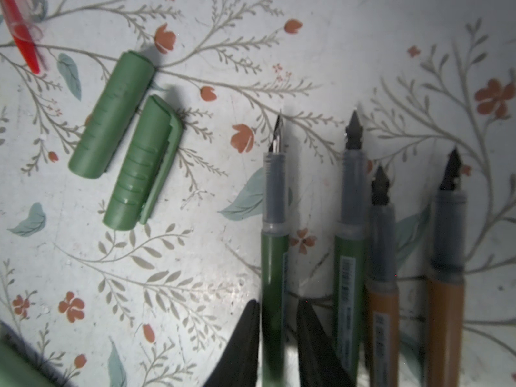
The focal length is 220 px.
Estimate the distance from the fingertips to the pen seen at (x=274, y=234). (in cm)
Approx. 3.5 cm
